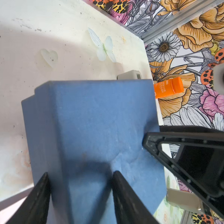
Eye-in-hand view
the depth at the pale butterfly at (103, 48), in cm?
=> about 35.3 cm
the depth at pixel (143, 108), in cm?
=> about 14.2 cm
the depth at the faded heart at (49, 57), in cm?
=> about 20.4 cm
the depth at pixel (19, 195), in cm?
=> about 13.7 cm
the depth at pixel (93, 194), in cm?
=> about 8.2 cm
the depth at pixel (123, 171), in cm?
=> about 10.9 cm
